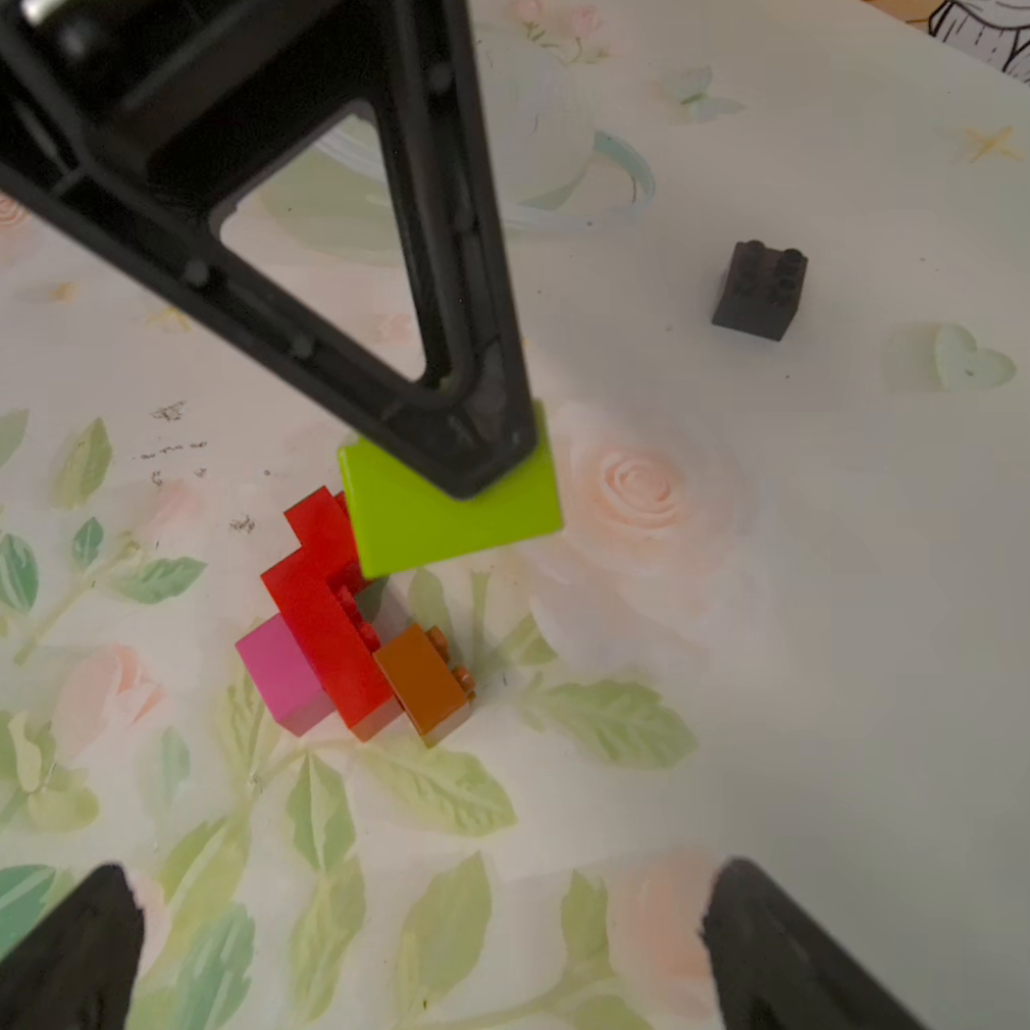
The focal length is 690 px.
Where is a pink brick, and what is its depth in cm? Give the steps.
Pixel: (277, 667)
Endpoints: (256, 630), (313, 726)
Apparent span = √((313 - 256)² + (726 - 630)²) = 112 px
True span ≈ 3.9 cm
Distance from the camera = focal length · true span / apparent span = 690 · 3.9 / 112 = 24.0 cm
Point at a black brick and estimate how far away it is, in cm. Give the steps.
Pixel: (762, 290)
Endpoints: (749, 333), (771, 248)
Apparent span = √((771 - 749)² + (333 - 248)²) = 88 px
True span ≈ 3.7 cm
Distance from the camera = focal length · true span / apparent span = 690 · 3.7 / 88 = 29.0 cm
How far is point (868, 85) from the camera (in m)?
0.373
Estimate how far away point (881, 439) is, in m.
0.288
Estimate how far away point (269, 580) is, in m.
0.251
